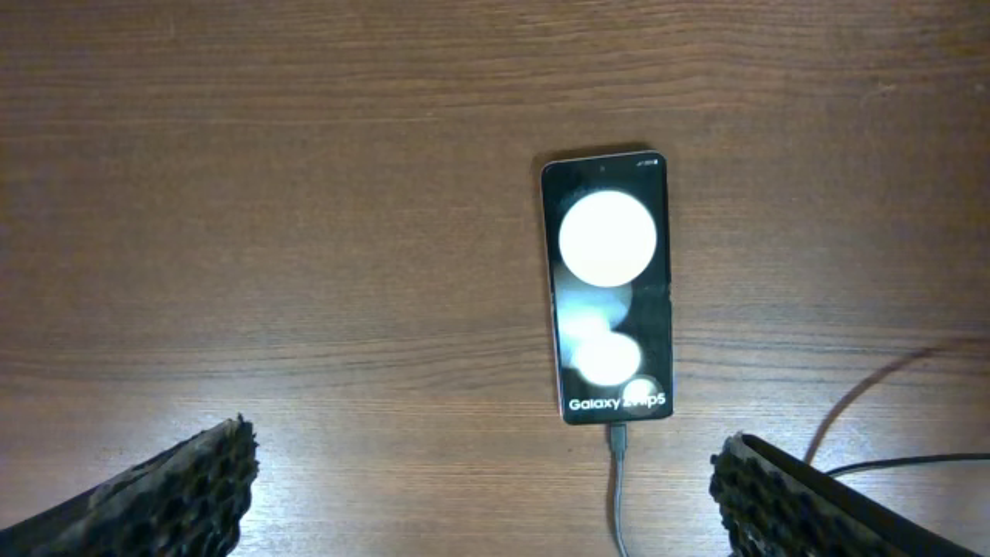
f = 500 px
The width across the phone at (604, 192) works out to 7.2cm.
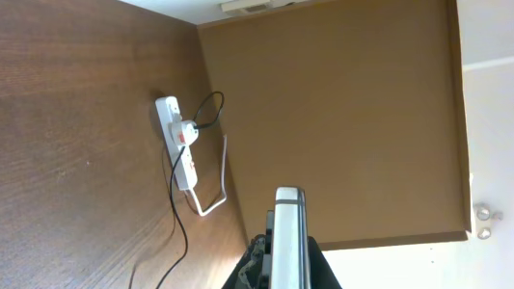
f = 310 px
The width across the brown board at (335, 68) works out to 76.3cm.
